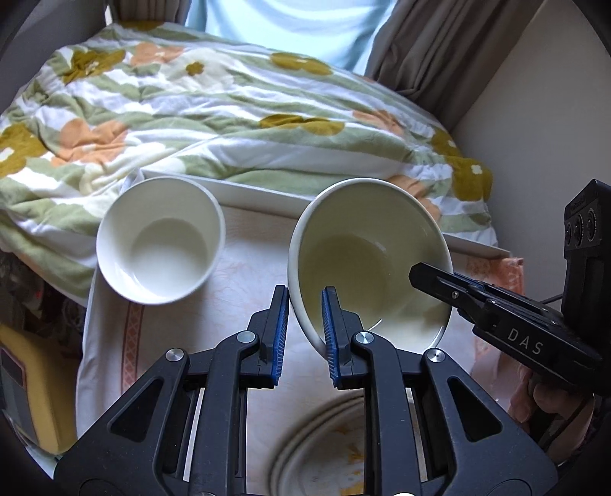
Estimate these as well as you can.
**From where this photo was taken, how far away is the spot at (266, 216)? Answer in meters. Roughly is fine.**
Close to 0.25 meters.

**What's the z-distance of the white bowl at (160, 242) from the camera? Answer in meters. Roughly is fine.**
Close to 0.20 meters.

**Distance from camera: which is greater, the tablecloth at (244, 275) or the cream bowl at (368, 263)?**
Farther: the tablecloth

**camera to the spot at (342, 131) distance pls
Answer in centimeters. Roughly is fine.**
Estimated at 54 centimeters.

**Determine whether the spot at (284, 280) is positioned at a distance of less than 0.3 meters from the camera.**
yes

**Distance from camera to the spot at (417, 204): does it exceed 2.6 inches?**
yes

